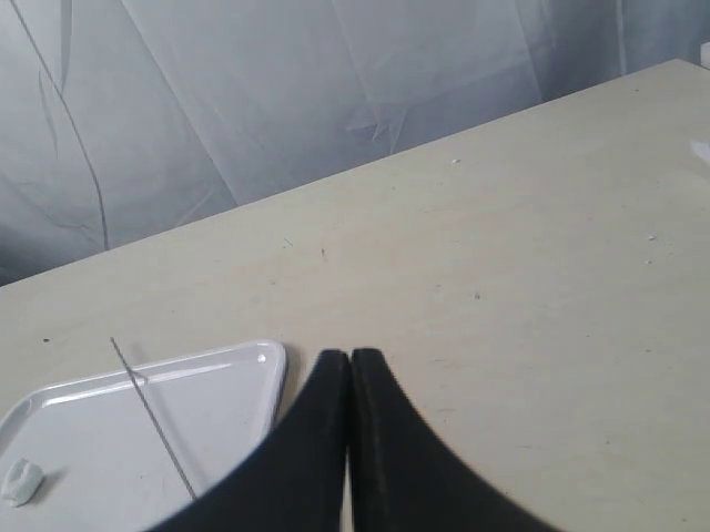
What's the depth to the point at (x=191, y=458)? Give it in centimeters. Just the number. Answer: 37.0
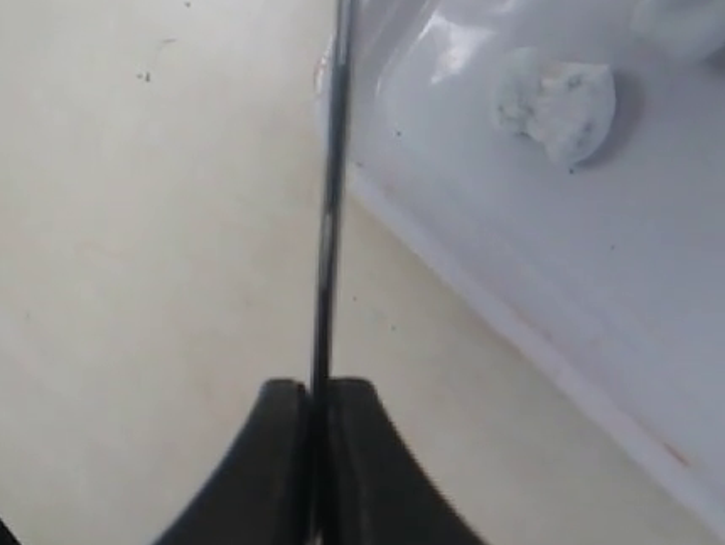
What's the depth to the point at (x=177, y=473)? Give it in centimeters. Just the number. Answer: 30.6
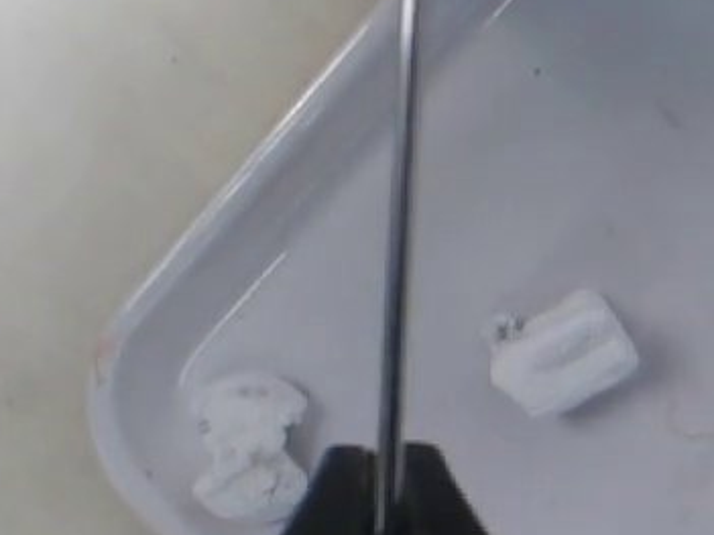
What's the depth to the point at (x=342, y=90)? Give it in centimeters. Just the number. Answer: 21.0
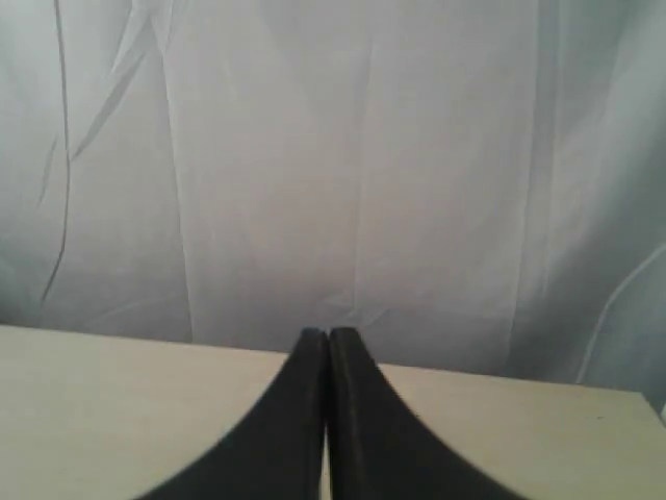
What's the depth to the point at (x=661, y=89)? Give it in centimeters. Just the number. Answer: 58.2
